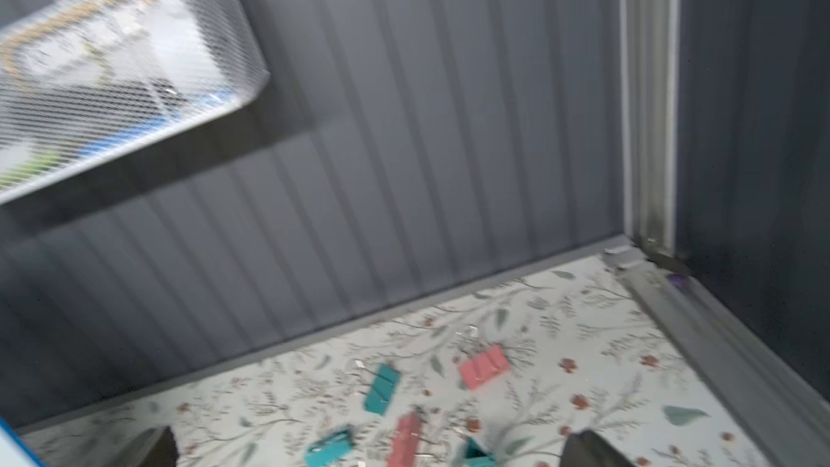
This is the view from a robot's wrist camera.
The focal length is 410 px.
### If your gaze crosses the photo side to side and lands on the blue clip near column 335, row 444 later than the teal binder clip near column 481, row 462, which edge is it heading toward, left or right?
Left

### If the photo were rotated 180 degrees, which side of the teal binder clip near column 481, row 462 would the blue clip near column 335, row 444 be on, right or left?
Right

